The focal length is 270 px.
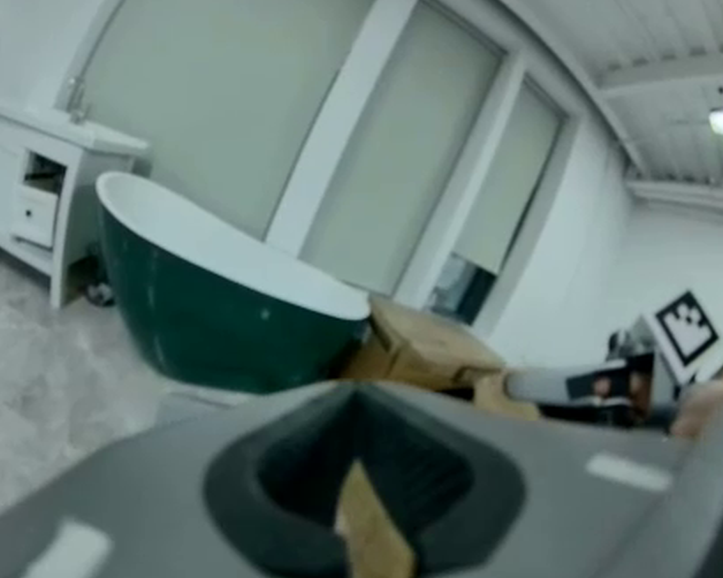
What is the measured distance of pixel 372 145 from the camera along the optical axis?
1.48 meters

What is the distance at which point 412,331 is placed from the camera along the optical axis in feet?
3.88

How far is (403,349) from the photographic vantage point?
1.01 m

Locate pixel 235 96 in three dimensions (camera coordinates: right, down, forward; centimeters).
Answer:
(-70.1, -105.8, 115.8)

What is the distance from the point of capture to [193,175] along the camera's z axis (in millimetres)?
1268

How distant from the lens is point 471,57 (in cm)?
138.8

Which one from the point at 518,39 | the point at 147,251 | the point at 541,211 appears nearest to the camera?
the point at 147,251

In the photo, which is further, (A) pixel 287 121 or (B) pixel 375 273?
(B) pixel 375 273

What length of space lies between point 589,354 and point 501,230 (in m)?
2.00

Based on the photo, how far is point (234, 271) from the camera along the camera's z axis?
1302 mm

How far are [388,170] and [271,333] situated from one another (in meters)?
1.21

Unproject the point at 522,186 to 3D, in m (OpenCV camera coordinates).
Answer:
(1.318, -0.798, 1.882)

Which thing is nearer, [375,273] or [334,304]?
[334,304]

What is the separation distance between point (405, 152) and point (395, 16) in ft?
2.81

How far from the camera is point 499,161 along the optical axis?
1.74 meters

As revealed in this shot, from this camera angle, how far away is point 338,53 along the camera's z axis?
1.20 meters

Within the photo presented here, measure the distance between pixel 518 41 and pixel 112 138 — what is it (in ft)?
8.31

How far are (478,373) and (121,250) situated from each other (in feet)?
4.92

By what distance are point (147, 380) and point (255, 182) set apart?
1134mm

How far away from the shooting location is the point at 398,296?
6.131ft

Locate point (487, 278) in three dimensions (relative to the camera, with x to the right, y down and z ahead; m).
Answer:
(1.100, -0.075, 2.231)

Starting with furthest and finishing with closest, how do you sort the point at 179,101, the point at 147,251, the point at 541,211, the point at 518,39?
the point at 541,211, the point at 518,39, the point at 179,101, the point at 147,251
